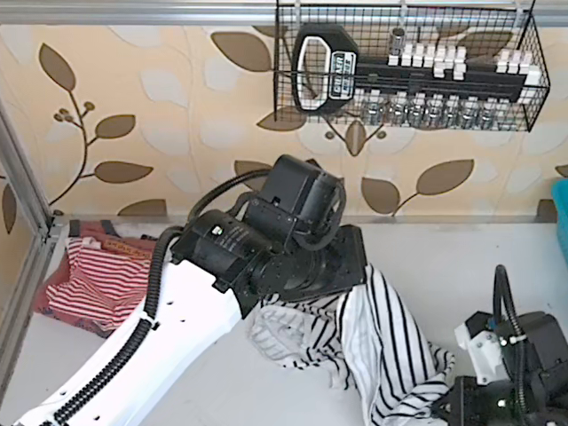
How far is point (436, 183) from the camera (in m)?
1.207
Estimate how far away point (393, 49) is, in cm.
82.4
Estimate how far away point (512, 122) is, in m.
0.906
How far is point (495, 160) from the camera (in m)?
1.162
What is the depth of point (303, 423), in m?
0.971
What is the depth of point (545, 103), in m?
0.864
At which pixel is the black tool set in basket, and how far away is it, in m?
(402, 80), 0.851 m
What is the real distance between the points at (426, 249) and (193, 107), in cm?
48.1
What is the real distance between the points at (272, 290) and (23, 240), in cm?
89.0
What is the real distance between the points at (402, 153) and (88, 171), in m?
0.567
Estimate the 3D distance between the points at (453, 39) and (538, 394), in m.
0.556
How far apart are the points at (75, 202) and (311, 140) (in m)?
0.460
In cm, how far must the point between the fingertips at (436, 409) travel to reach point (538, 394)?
21.7
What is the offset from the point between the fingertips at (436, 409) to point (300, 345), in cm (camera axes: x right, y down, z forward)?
-18.2, -6.9, 16.9
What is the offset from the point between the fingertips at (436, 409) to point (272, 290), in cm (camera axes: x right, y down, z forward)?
-19.7, -15.9, -31.8
